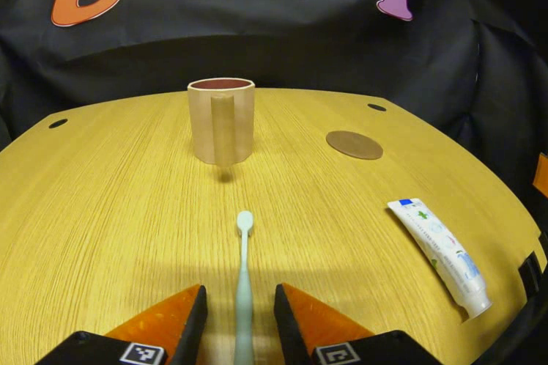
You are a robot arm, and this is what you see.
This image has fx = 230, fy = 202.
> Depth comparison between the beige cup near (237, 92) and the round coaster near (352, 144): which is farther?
The round coaster is deeper.
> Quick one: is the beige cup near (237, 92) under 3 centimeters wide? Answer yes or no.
no
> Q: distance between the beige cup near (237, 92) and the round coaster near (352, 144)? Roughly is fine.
Just about 21 centimeters.
